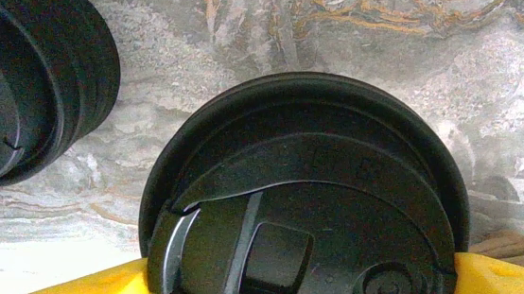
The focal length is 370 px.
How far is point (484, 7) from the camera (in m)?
0.18
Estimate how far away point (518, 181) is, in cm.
21.3
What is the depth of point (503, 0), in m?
0.18
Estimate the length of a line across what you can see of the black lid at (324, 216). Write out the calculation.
True size ≈ 8.6 cm
Edges: (140, 218), (467, 216)
Size in pixels = √((467 - 140)² + (218 - 216)²) = 327 px
